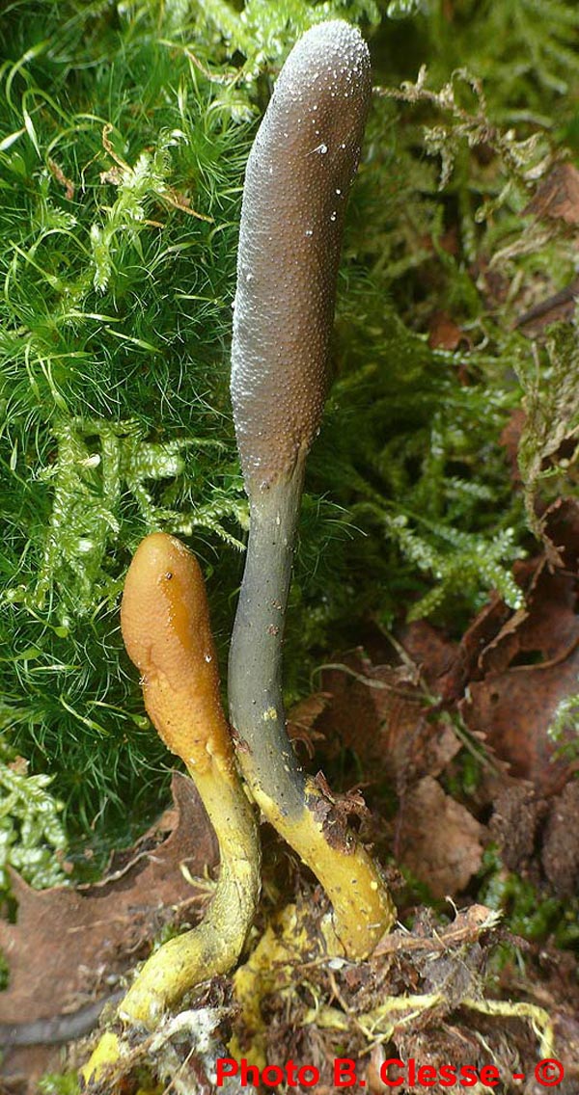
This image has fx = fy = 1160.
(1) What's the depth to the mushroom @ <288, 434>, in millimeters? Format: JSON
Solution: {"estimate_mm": 89}
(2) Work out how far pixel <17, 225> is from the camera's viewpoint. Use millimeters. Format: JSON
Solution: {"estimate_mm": 94}
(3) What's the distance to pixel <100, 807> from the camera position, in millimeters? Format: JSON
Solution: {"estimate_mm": 104}
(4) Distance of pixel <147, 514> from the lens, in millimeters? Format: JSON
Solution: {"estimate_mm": 96}
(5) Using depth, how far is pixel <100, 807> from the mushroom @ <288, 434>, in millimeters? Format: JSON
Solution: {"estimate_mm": 39}
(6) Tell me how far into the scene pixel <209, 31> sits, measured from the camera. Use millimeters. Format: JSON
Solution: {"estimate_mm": 101}
